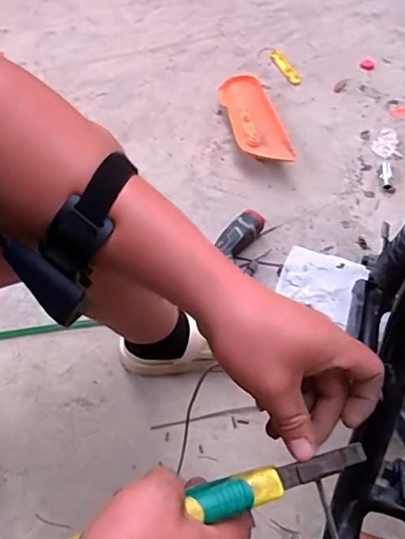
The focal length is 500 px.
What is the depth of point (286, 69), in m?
1.399
